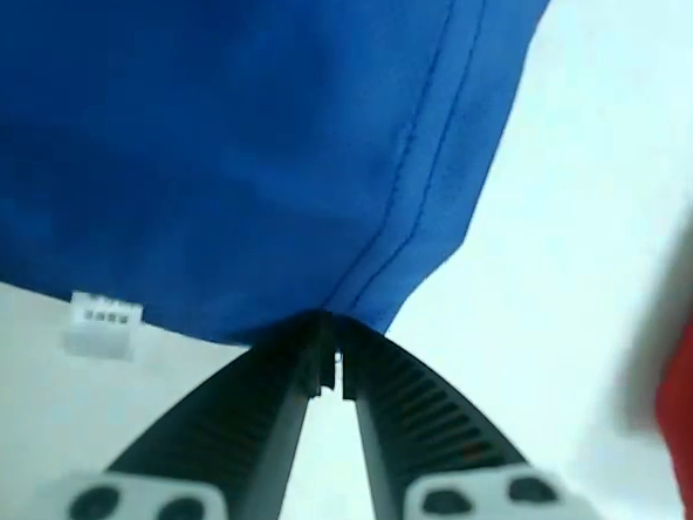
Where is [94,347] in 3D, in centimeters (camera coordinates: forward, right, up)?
(14.0, -6.6, -2.3)

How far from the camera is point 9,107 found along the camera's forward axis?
0.118 m

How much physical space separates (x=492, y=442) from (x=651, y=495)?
10.1 centimetres

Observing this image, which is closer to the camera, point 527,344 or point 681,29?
point 681,29

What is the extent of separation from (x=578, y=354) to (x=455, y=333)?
34 millimetres

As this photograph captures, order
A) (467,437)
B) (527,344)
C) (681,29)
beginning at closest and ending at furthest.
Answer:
(467,437)
(681,29)
(527,344)

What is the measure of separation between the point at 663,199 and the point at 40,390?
167mm

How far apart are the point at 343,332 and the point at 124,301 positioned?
0.184ft

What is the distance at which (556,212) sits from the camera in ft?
0.419

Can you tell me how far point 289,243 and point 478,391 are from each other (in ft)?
0.216

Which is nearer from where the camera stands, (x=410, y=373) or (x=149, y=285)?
(x=410, y=373)

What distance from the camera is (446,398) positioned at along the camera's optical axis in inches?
3.90

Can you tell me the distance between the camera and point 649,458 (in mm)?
150

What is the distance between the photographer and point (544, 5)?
0.372 ft

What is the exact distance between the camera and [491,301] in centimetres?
13.5

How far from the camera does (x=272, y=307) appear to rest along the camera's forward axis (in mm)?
135

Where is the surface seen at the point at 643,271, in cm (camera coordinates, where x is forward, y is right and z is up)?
(13.2, 7.5, -0.3)

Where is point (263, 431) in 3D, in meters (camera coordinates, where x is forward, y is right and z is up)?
(0.092, -0.014, -0.030)

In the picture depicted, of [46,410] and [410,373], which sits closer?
[410,373]

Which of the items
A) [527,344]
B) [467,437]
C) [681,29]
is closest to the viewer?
[467,437]

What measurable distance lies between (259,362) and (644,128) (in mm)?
103

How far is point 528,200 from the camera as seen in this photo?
0.127m

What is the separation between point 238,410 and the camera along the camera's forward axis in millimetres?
97
